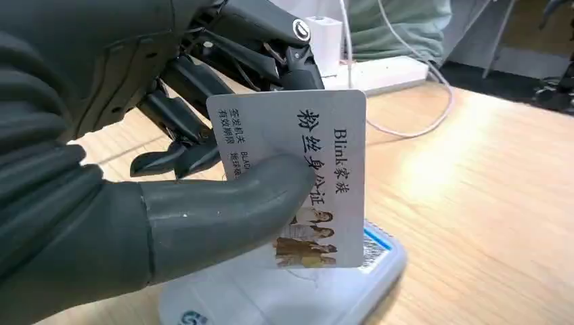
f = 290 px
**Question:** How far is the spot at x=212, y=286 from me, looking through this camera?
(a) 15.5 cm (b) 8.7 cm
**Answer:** a

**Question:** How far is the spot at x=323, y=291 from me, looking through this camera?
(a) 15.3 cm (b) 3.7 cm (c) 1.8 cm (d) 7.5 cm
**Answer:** a

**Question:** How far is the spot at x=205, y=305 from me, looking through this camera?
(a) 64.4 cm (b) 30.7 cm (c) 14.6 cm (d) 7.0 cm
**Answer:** c

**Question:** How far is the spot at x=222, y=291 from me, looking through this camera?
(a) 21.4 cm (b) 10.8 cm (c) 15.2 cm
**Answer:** c

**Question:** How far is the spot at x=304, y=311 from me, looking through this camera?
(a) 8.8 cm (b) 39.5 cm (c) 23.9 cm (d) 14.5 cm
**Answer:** d

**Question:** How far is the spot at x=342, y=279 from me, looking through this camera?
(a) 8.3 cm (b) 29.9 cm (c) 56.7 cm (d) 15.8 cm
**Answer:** d

